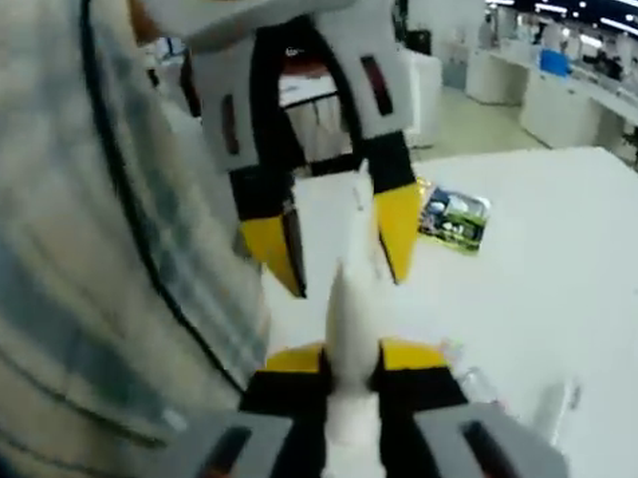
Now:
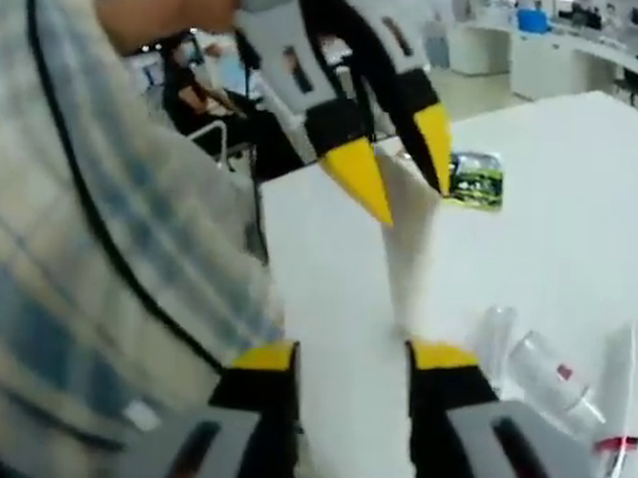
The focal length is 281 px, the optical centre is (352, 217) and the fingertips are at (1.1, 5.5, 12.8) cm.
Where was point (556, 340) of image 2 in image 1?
[497, 379]
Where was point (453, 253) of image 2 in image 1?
[425, 287]
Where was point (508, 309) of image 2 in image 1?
[460, 345]
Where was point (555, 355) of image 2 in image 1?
[494, 391]
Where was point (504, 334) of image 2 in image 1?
[451, 365]
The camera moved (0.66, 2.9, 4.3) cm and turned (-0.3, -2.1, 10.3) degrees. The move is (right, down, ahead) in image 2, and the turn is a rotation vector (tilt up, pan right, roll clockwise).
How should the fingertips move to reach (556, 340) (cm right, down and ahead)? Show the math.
Same point in image 1: (497, 379)
Lens distortion: too large to triangulate
Depth by eye ~ 19.8 cm
Right of the camera ~ 19.7 cm
Down from the camera ~ 11.9 cm
From the fingertips = (right, down, depth) - fingertips = (19.7, 11.9, 19.8) - (1.1, 5.5, 12.8) = (18.6, 6.4, 7.0) cm
Would the fingertips close on that exact spot? no
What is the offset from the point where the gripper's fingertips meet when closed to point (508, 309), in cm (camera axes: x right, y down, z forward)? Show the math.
Same point in image 1: (460, 345)
Lens distortion: too large to triangulate
Depth by eye ~ 21.6 cm
Right of the camera ~ 14.1 cm
Down from the camera ~ 8.4 cm
From the fingertips = (right, down, depth) - fingertips = (14.1, 8.4, 21.6) - (1.1, 5.5, 12.8) = (13.0, 2.9, 8.8) cm
Would the fingertips close on that exact spot? no
